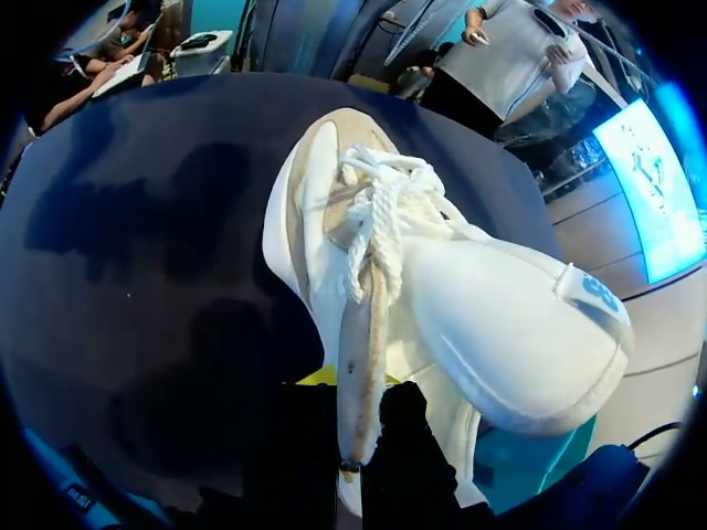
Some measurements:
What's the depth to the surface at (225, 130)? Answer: Estimated at 234 mm.
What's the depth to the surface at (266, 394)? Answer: Estimated at 180 mm.
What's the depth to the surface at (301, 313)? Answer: Estimated at 212 mm.
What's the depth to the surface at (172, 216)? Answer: Estimated at 187 mm.
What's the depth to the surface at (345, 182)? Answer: Estimated at 102 mm.
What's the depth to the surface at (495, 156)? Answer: Estimated at 482 mm.
